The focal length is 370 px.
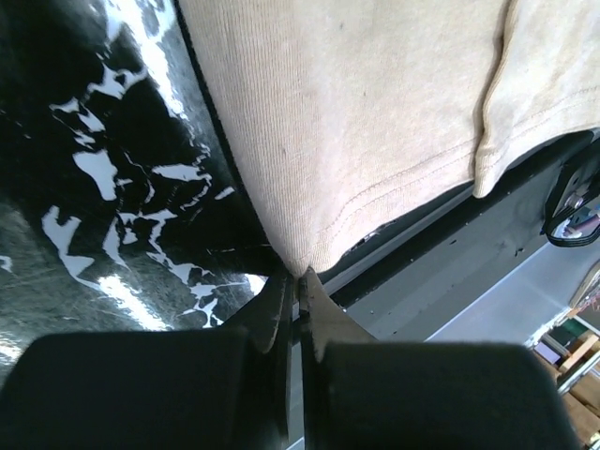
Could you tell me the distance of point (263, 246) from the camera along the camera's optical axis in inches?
5.48

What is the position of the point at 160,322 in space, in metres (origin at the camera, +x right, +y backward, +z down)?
(-0.050, -0.130, 0.034)

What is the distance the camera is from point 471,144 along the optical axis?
0.533 ft

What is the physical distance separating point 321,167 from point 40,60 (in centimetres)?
7.7

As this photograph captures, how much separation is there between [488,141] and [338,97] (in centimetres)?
8.6

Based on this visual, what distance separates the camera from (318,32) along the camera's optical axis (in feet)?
0.315

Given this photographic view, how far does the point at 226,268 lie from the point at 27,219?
0.063m

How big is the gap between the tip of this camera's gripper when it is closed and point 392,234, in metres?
0.072

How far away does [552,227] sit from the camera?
289 mm

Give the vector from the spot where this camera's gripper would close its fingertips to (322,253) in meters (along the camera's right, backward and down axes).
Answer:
(0.011, -0.001, -0.009)

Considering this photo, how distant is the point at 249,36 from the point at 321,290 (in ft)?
0.239

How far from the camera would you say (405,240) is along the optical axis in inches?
8.41

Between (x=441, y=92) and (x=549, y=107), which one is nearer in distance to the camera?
(x=441, y=92)

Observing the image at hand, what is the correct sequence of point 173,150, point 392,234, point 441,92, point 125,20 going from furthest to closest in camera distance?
point 392,234, point 441,92, point 173,150, point 125,20

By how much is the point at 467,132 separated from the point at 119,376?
0.536ft

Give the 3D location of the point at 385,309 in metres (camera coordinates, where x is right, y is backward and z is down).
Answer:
(0.053, -0.227, 0.051)

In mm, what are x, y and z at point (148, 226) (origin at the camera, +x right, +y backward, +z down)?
(-45, -106, -1)

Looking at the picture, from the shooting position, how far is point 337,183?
133 millimetres

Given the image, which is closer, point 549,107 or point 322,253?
point 322,253

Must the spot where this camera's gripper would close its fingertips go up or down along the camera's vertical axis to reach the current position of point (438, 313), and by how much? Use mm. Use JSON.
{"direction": "down", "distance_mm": 47}

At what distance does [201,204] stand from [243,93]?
0.121ft

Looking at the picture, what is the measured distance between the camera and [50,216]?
3.52 inches

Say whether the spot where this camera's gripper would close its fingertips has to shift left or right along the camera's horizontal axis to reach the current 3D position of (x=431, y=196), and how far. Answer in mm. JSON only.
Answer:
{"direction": "right", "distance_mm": 62}

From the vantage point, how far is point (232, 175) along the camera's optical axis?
113 mm

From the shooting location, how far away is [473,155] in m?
0.167

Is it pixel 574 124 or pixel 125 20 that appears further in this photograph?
pixel 574 124

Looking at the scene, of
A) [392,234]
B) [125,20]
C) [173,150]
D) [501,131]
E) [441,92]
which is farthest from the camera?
[392,234]
